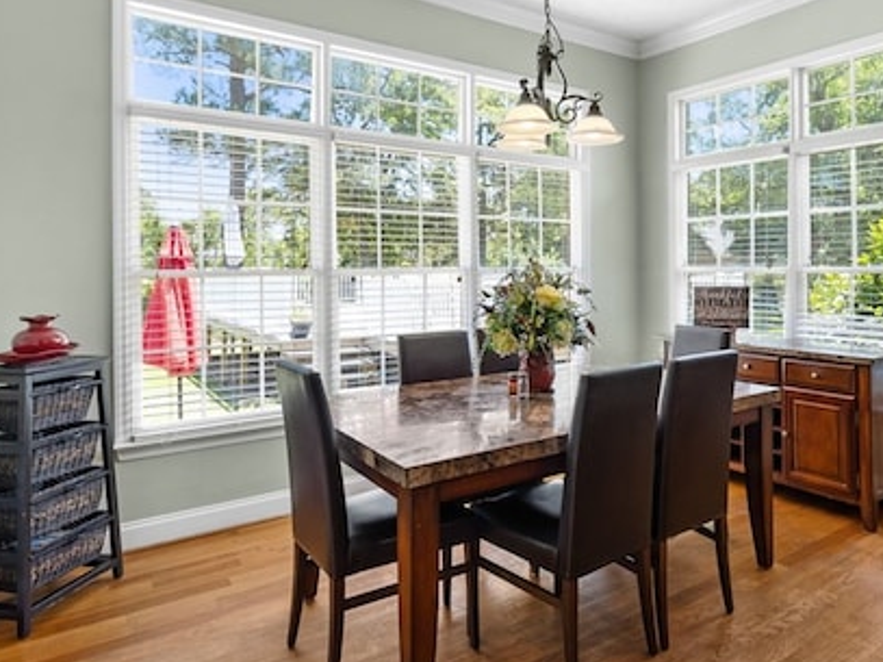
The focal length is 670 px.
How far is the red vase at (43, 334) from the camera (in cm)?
272.3
